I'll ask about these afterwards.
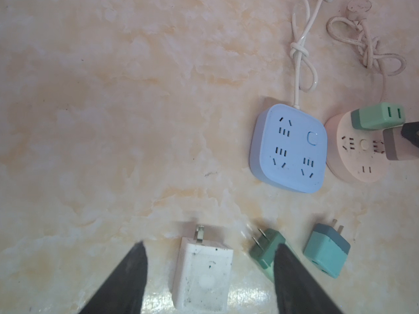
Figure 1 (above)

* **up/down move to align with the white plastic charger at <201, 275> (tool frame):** down by 13.1 cm
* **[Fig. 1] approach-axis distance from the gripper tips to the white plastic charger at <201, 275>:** 7.5 cm
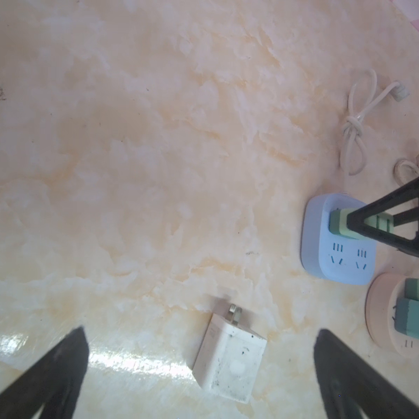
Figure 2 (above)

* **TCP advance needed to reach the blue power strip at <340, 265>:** 15.4 cm
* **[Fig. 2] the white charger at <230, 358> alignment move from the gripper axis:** right by 3.1 cm, down by 12.2 cm
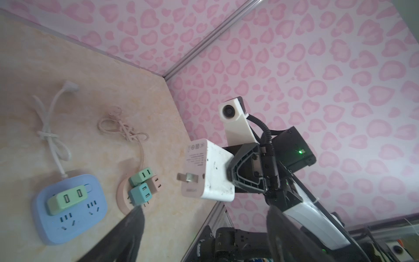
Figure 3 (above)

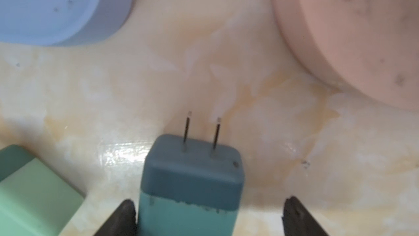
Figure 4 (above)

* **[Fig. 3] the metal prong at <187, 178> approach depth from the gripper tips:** 4.4 cm
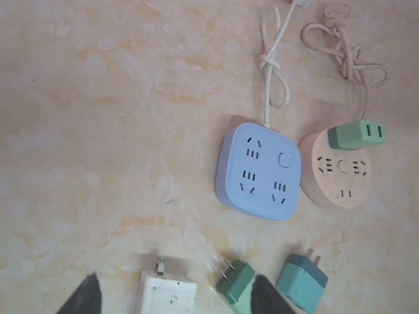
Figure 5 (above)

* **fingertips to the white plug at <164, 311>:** 17.0 cm
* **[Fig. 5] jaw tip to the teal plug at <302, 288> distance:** 26.2 cm
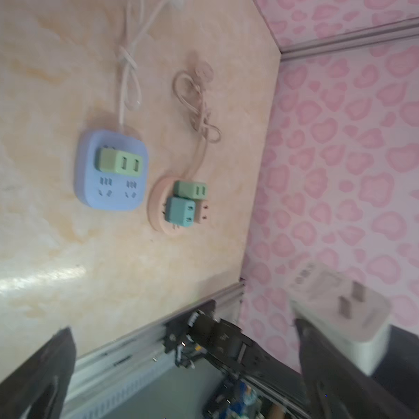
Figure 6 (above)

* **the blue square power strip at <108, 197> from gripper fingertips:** 25.2 cm
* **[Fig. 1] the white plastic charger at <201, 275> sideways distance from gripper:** left by 0.5 cm
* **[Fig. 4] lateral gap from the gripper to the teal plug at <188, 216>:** left by 0.7 cm
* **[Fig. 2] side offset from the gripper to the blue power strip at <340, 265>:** right by 16.9 cm
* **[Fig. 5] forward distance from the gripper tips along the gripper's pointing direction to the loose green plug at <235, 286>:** 11.4 cm
